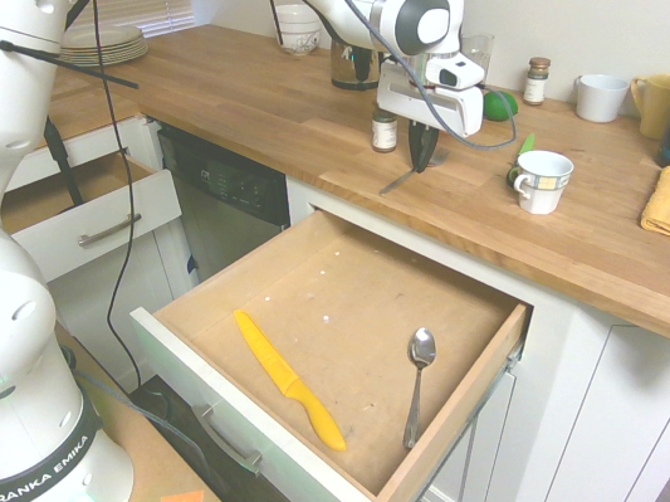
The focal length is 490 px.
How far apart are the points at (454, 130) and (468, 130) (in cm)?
2.7
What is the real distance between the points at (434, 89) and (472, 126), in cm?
8.5
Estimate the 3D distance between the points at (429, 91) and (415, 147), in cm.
11.3
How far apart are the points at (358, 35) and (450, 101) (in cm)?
18.0
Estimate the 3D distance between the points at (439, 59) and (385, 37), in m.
0.117
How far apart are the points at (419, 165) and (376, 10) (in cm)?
30.1
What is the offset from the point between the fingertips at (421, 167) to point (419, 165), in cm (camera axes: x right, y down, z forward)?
-0.6, -0.4, -1.3
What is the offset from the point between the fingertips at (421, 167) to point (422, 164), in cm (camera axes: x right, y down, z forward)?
-0.1, -0.5, -2.1
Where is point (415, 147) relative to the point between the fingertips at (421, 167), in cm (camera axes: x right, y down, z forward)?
-1.4, -3.4, -2.2
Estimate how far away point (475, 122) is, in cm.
76.4
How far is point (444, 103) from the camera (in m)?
0.780
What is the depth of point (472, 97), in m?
0.743
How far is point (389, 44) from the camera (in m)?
0.672
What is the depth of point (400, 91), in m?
0.837
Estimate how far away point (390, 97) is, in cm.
85.5
